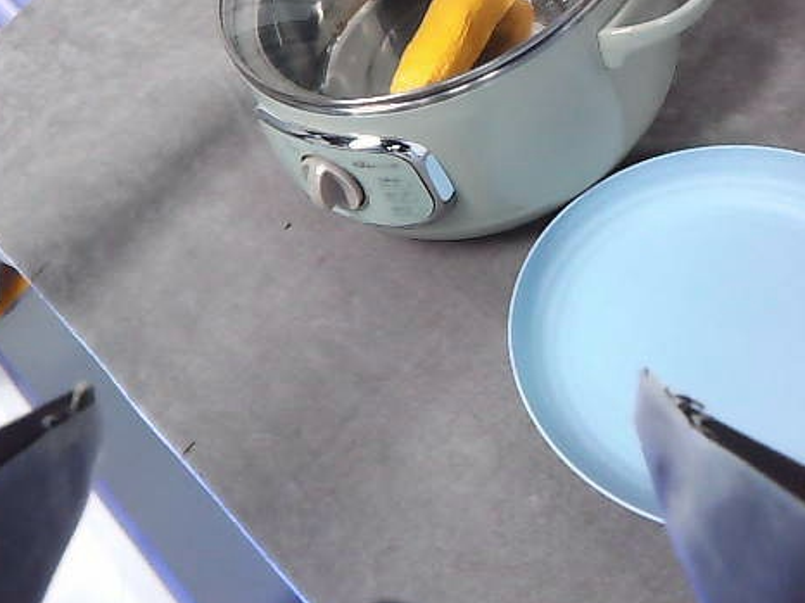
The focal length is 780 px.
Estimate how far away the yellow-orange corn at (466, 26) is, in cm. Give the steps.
True size: about 3.9 cm
Opposite edges: (430, 3), (487, 39)
Apparent size = sqrt((487 - 430)^2 + (39 - 3)^2) = 67 px
Depth = focal length * true size / apparent size = 780 * 3.9 / 67 = 45.4 cm
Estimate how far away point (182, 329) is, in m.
0.514
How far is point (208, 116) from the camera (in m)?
0.616
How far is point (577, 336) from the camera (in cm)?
40.8
